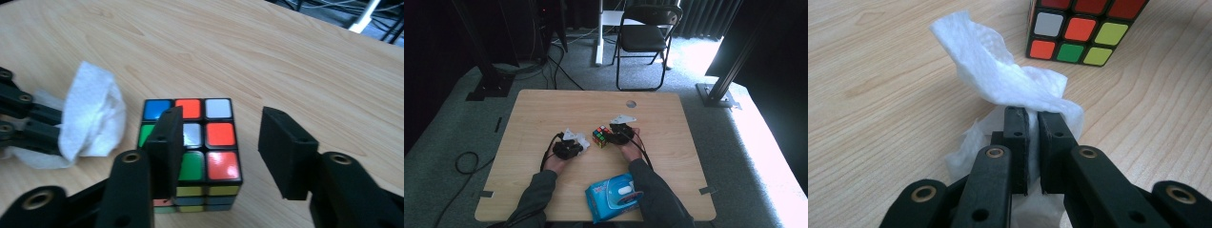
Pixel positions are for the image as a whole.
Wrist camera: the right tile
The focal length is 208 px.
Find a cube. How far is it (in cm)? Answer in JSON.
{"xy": [1084, 29], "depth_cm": 11.9}
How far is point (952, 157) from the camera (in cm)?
9.7
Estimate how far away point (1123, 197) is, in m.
0.050
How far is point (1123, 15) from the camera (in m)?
0.110
